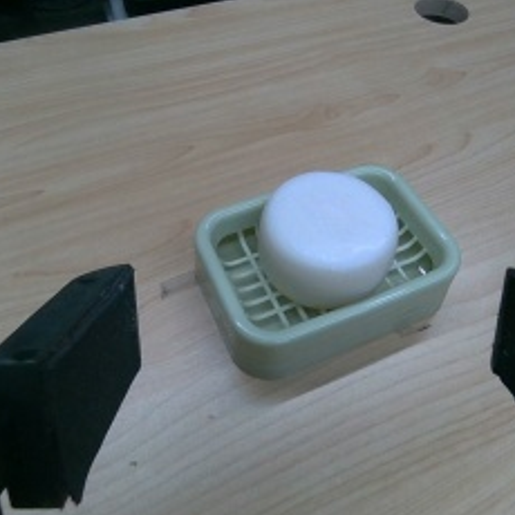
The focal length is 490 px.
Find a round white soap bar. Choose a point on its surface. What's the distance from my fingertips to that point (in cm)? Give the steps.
Where the fingertips would meet: at (310, 299), depth ≈ 11.4 cm
Round white soap bar: at (330, 236), depth ≈ 22.0 cm
Ahead = object depth - fingertip depth = 22.0 - 11.4 = 10.6 cm
Right of the fingertips ≈ 1.8 cm
Down from the fingertips ≈ -2.1 cm
Total distance = sqrt(ahead^2 + right^2 + down^2) = sqrt(10.6^2 + 1.8^2 + (-2.1)^2) = 11.0 cm
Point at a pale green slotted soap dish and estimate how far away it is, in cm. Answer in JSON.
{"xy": [319, 332], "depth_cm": 21.7}
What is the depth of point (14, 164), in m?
0.308
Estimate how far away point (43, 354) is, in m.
0.066
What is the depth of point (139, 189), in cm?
30.0
